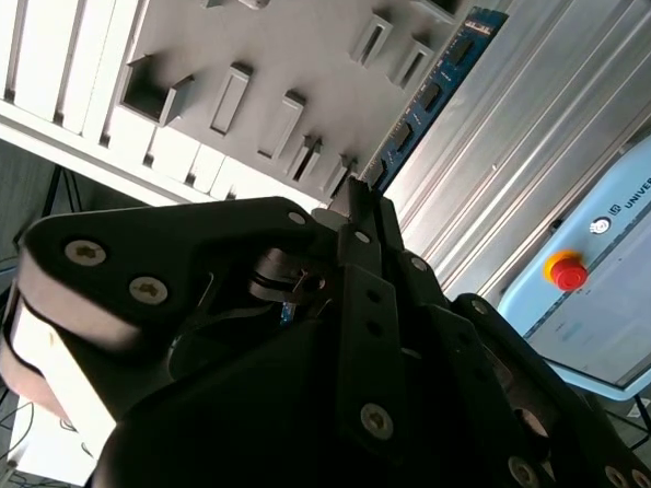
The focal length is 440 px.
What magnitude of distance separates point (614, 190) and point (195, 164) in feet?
1.196

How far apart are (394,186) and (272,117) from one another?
0.412 feet

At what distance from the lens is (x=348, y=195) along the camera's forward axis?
0.158 meters

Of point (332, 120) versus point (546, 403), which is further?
point (332, 120)

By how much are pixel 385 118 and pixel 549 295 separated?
23.6 centimetres

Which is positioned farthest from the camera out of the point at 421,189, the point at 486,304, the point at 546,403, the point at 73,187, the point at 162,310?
the point at 73,187

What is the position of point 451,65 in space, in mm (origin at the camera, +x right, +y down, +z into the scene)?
(45, -64, 153)

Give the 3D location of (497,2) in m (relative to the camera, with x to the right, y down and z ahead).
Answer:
(0.128, -0.180, 0.317)

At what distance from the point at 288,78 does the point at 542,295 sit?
12.23 inches

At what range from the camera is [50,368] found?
0.255 feet

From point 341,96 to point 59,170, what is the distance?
987 millimetres

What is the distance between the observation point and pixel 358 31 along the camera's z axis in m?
0.325

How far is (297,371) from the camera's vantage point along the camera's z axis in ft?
0.253

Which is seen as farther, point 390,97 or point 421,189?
point 421,189

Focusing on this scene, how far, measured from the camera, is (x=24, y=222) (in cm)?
137.7

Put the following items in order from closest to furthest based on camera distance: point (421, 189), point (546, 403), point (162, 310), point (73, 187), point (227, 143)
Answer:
point (162, 310) < point (546, 403) < point (227, 143) < point (421, 189) < point (73, 187)

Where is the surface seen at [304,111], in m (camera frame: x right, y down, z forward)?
(-0.017, -0.110, 0.358)

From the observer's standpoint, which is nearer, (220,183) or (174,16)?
(174,16)

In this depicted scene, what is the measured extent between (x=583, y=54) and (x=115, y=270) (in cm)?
38.7

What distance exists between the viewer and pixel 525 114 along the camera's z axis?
14.25 inches

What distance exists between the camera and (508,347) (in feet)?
0.366

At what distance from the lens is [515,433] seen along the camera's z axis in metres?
0.076

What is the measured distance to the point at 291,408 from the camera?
0.070 meters
